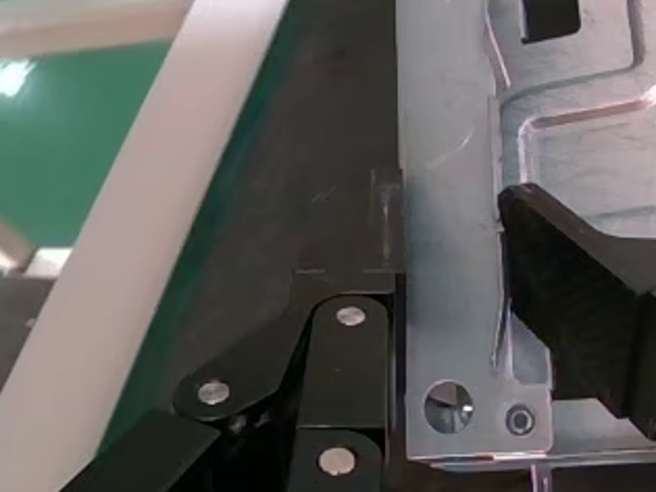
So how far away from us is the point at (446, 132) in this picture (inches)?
Its depth is about 7.0 inches.
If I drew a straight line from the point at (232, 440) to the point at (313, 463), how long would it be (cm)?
roughly 1.3 centimeters
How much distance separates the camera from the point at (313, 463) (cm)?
About 9.8 centimeters from the camera.
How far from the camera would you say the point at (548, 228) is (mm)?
Looks like 145 millimeters.
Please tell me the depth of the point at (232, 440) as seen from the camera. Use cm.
That's 10.7 centimeters.
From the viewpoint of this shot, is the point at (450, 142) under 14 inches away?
Yes
